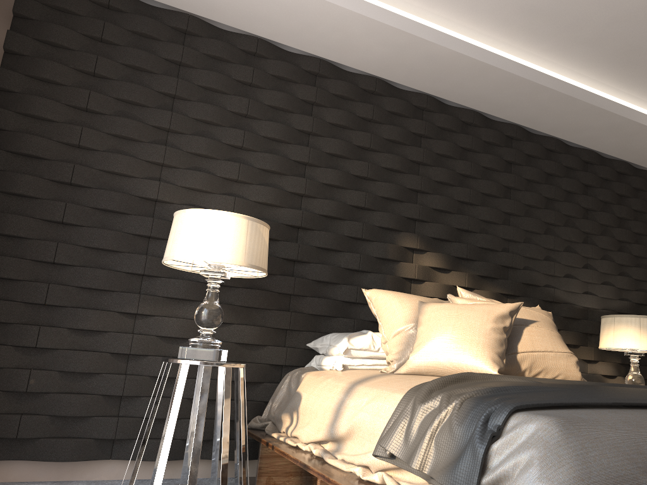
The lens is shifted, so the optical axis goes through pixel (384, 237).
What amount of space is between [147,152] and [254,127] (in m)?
0.62

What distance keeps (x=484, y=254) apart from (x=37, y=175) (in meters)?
2.72

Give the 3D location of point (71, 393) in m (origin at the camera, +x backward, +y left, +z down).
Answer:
(-2.62, 1.48, 0.74)

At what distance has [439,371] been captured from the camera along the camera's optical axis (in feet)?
7.96

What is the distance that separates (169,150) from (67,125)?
48 centimetres

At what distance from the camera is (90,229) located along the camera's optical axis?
2750 millimetres

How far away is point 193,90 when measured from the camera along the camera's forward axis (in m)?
3.10

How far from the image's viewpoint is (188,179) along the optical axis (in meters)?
3.01

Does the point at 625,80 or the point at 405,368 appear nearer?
the point at 405,368

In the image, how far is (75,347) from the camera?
8.73 feet

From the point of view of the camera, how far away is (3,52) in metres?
2.76

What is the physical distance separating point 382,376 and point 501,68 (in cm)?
209

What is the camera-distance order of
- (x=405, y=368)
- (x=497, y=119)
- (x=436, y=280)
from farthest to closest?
(x=497, y=119) > (x=436, y=280) > (x=405, y=368)

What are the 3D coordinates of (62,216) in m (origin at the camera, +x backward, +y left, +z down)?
(-2.69, 1.56, -0.10)

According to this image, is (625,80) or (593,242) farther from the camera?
(593,242)

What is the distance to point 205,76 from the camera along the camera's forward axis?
3.14 metres

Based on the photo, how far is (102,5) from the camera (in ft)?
9.73

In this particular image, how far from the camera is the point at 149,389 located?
277cm

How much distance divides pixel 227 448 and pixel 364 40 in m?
2.33

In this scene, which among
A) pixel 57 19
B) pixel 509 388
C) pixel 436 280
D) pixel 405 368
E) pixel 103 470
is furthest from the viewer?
pixel 436 280

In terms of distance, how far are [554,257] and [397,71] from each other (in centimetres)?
184

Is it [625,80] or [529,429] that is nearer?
[529,429]

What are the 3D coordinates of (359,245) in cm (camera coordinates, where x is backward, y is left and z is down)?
(-347, 16, 6)
